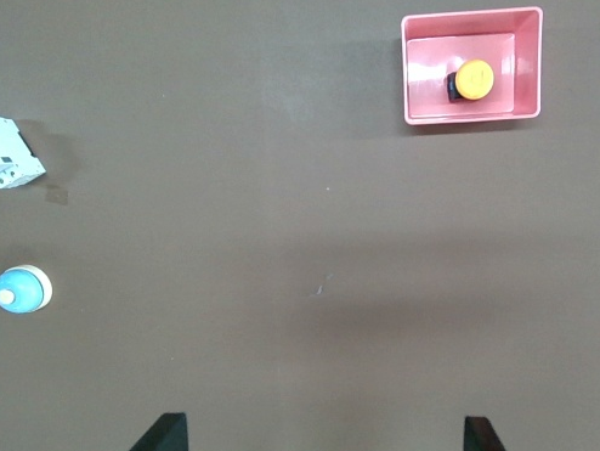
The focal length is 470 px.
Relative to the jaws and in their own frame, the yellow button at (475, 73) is 5.2 inches right, 8.3 inches up and 13.6 inches forward.
